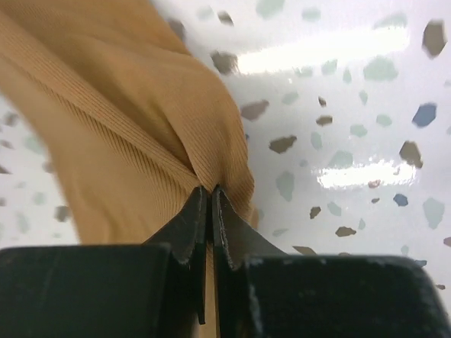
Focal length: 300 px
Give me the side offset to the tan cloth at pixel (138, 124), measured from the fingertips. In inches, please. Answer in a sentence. The lateral move that lines the hand up with the tan cloth at pixel (138, 124) is 1.7 inches to the left.
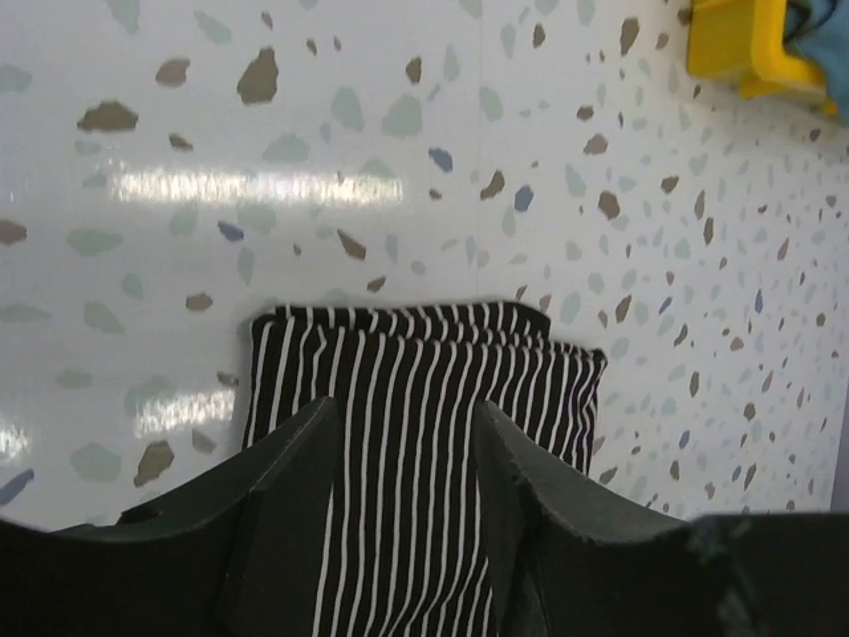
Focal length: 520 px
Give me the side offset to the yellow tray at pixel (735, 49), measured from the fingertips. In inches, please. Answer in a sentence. The lateral move that lines the hand up with the yellow tray at pixel (735, 49) is 7.6 inches to the right.
